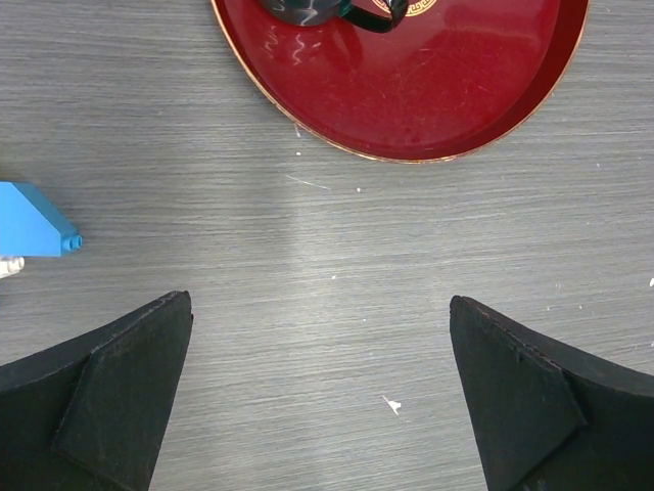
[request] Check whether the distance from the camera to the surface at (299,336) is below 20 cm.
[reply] No.
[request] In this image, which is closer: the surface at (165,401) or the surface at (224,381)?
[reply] The surface at (165,401).
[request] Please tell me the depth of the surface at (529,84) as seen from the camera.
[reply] 36.8 cm.
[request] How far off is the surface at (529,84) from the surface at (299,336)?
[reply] 28.3 cm.
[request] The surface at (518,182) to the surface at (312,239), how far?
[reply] 18.8 cm.
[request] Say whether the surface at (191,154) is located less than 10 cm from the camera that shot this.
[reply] No.
